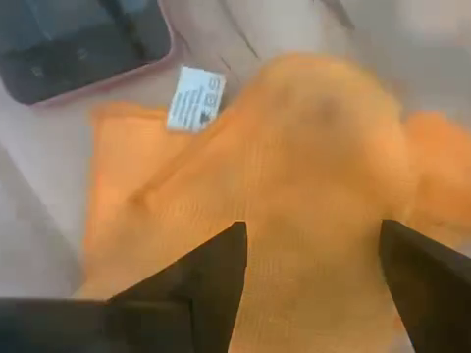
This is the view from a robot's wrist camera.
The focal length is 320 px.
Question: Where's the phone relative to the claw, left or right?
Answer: Left.

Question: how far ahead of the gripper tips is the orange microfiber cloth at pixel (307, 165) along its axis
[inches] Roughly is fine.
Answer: 1 inch.

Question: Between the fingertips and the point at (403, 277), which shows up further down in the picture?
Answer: In the picture, the point at (403, 277) appears further down.

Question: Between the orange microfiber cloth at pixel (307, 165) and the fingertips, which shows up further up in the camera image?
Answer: The orange microfiber cloth at pixel (307, 165) is further up in the camera image.

